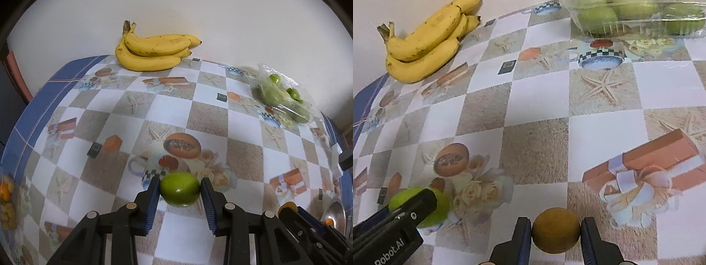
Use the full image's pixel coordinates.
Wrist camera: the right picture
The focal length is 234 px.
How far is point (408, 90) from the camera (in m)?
0.35
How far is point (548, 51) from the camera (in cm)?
26.0
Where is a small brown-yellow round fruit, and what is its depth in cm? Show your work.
Location: (556, 231)
Edges: (556, 207), (556, 254)
Apparent span = 254 − 207 = 47 px
Actual span ≈ 2.5 cm
Distance from the camera = focal length × actual span / apparent span = 234 × 2.5 / 47 = 12.4 cm
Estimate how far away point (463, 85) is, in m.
0.29
